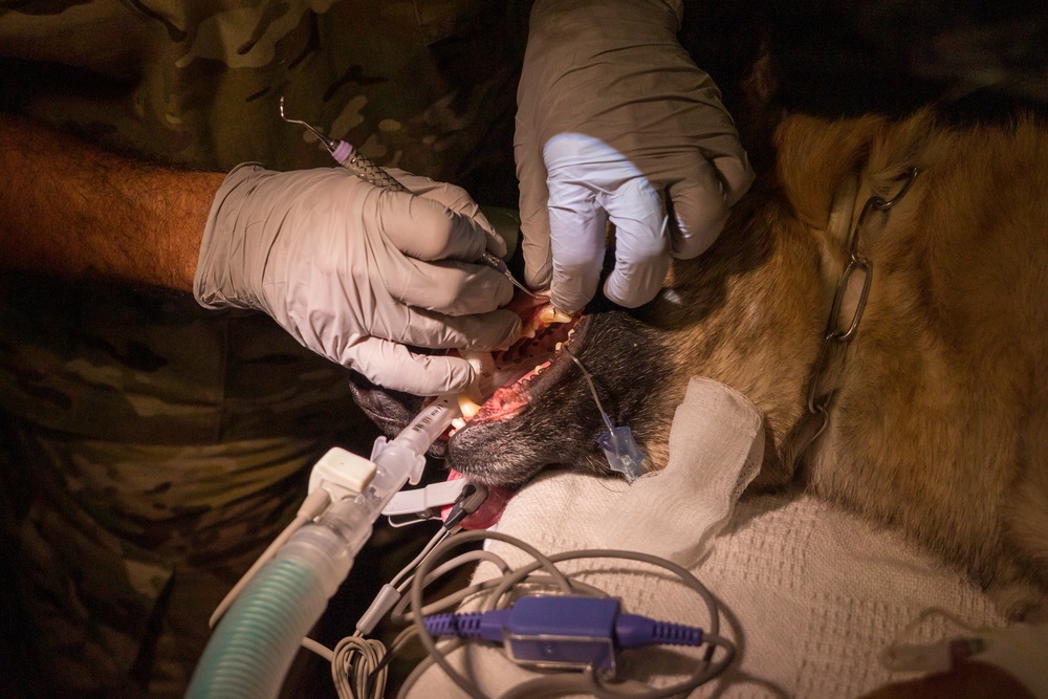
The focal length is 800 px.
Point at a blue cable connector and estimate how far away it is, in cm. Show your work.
Location: (564, 632)
Edge pixels: (426, 626), (702, 636)
Size in the image = √((702 − 426)² + (636 − 626)²) = 276 px
True size ≈ 11.3 cm
Depth = focal length × true size ÷ size in the image = 800 × 11.3 ÷ 276 = 32.8 cm
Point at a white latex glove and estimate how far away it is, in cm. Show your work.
Location: (361, 270)
Edge pixels: (210, 220), (518, 324)
Size in the image = √((518 − 210)² + (324 − 220)²) = 325 px
True size ≈ 17.3 cm
Depth = focal length × true size ÷ size in the image = 800 × 17.3 ÷ 325 = 42.6 cm
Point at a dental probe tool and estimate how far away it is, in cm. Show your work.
Location: (387, 182)
Edge pixels: (280, 105), (538, 296)
Size in the image = √((538 − 280)² + (296 − 105)²) = 321 px
True size ≈ 17.2 cm
Depth = focal length × true size ÷ size in the image = 800 × 17.2 ÷ 321 = 42.9 cm
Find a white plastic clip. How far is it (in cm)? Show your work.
Location: (424, 500)
Edge pixels: (383, 514), (468, 483)
Size in the image = √((468 − 383)² + (514 − 483)²) = 90 px
True size ≈ 5.0 cm
Depth = focal length × true size ÷ size in the image = 800 × 5.0 ÷ 90 = 44.4 cm
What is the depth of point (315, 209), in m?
0.43
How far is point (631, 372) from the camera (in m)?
0.41
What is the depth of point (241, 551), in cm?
59.5
